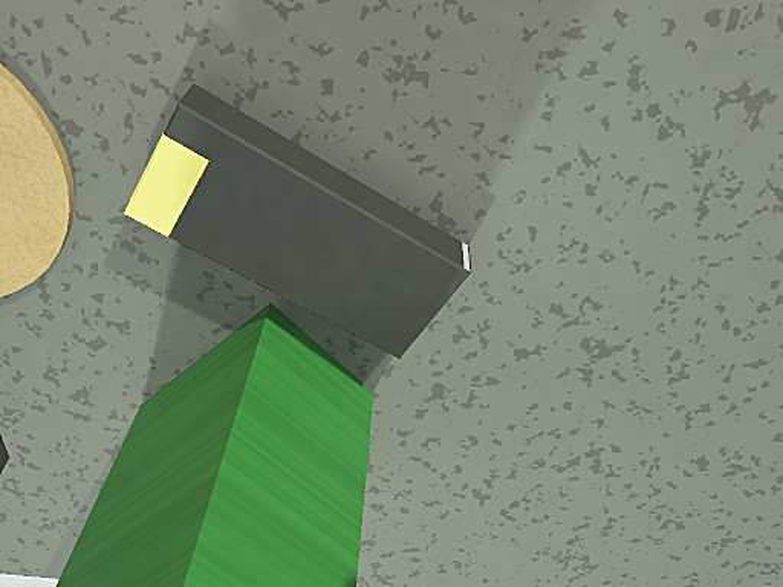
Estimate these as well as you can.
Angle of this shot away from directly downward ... 33 degrees
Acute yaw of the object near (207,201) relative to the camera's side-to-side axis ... 32 degrees
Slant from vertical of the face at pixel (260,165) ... 89 degrees
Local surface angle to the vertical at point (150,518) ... 0 degrees
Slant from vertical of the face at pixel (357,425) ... 0 degrees
